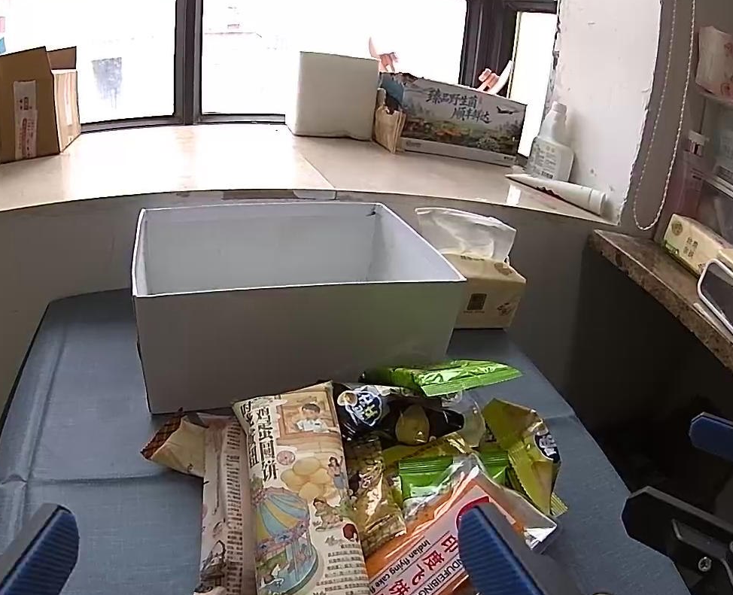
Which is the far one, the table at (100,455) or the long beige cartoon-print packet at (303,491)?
The table.
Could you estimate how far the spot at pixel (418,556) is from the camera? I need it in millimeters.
246 mm.
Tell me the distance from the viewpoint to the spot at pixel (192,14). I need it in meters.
0.842 m.
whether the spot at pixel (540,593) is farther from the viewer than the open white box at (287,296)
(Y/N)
N.
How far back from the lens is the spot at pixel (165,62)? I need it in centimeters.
89.6 cm.
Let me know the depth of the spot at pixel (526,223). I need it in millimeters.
703 mm.
